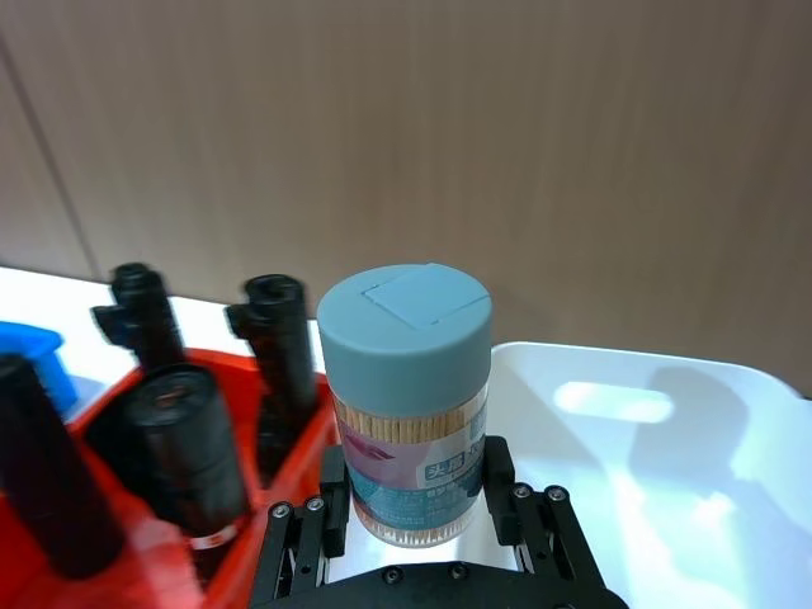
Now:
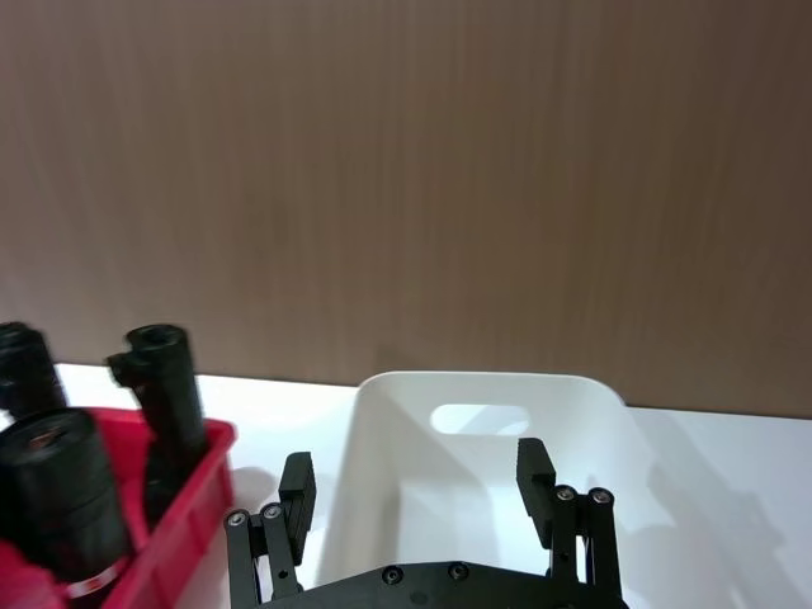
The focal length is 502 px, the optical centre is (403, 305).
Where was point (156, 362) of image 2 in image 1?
[273, 317]
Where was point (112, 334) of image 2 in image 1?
[221, 272]
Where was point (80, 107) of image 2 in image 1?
[193, 35]
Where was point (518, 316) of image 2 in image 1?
[657, 283]
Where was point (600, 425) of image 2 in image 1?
[766, 426]
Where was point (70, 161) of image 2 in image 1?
[183, 95]
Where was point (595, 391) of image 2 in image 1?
[765, 386]
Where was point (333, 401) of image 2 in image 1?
hidden
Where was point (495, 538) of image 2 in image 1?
[615, 531]
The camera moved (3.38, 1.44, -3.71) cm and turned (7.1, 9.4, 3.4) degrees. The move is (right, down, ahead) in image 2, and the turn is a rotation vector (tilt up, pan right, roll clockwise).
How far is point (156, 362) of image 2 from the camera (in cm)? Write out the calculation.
In image 1: (273, 317)
Lens distortion: small
Without the rotation = (273, 317) rotated by (-7.1, -9.4, -3.4) degrees = (181, 393)
Parallax in y = 393 - 362 = 31 px
Pixels from centre = 393 - 305 = 88 px
Depth = (focal length · move down - pixels from centre · move ahead) / parallax = (502 · 1.44 - 88 · (-3.71)) / 31 = (722.88 - (-326.48)) / 31 = 1049.36 / 31 = 33.9 cm
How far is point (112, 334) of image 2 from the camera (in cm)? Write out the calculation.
In image 1: (221, 272)
Lens distortion: small
Without the rotation = (221, 272) rotated by (-7.1, -9.4, -3.4) degrees = (121, 349)
Parallax in y = 349 - 334 = 15 px
Pixels from centre = 349 - 305 = 44 px
Depth = (focal length · move down - pixels from centre · move ahead) / parallax = (502 · 1.44 - 44 · (-3.71)) / 15 = (722.88 - (-163.24)) / 15 = 886.12 / 15 = 59.1 cm
